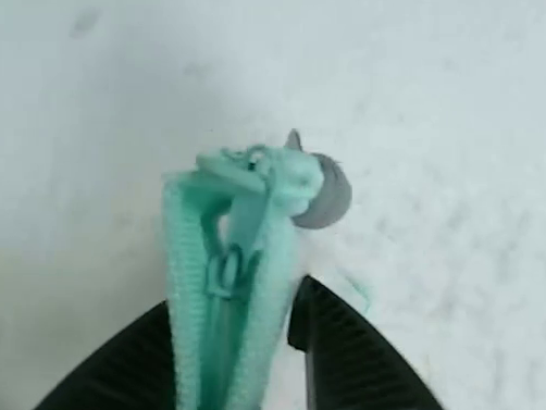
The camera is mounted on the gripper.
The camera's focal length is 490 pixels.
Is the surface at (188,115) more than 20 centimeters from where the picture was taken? yes
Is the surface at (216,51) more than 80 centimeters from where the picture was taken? no
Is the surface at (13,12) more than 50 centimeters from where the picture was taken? no
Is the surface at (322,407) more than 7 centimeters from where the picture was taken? yes
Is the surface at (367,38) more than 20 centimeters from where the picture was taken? yes
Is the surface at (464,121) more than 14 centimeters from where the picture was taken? yes
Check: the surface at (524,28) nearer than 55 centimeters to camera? yes
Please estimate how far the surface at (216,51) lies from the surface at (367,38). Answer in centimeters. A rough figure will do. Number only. 10
